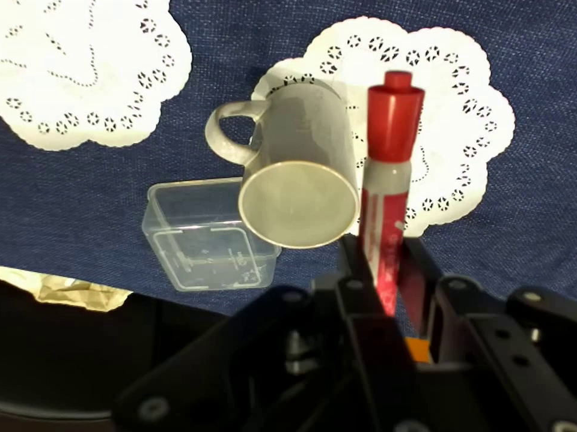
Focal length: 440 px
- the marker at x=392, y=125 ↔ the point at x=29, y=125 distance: 39.7 centimetres
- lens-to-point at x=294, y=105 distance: 34.0 centimetres
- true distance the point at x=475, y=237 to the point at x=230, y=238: 27.7 centimetres
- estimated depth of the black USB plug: not in view
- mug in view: yes
